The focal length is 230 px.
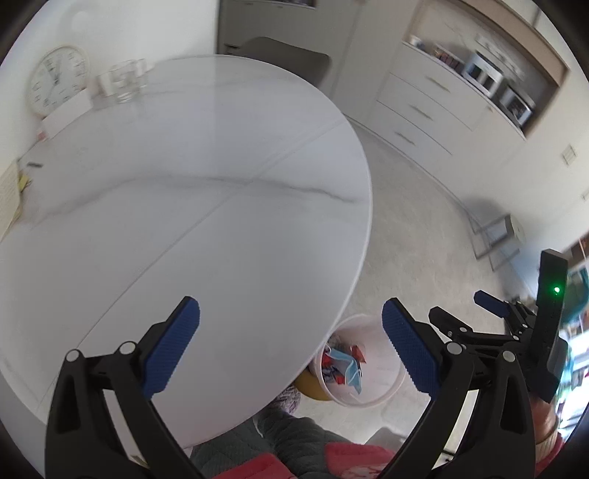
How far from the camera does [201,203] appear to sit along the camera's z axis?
338 millimetres

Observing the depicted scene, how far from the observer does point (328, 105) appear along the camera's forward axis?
1.818ft

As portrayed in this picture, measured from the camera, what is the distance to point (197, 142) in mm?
400

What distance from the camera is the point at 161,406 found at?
194mm

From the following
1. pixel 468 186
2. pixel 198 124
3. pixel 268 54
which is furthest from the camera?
pixel 468 186

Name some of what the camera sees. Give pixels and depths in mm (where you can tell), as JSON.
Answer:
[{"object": "basket", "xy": [383, 383], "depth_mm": 496}, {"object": "mask", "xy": [348, 366], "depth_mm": 544}, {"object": "white marble oval table", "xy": [183, 206], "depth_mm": 330}, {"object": "round clock", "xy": [57, 79]}, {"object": "white box", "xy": [66, 114]}]

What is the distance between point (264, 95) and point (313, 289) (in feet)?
1.719

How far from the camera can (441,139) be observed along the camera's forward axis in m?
1.421

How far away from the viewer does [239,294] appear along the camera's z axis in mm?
285

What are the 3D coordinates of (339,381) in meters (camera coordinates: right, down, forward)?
(0.154, 0.438, 0.591)

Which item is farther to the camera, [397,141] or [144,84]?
[397,141]

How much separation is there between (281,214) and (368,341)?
519 millimetres

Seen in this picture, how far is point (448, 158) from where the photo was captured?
1.489 metres

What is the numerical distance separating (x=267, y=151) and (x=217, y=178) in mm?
116

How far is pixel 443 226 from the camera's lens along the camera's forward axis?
1493mm

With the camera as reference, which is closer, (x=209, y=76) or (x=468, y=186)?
(x=209, y=76)

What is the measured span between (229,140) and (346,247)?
0.304 m

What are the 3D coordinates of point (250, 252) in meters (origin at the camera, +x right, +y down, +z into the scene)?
(-0.055, 0.018, 0.315)
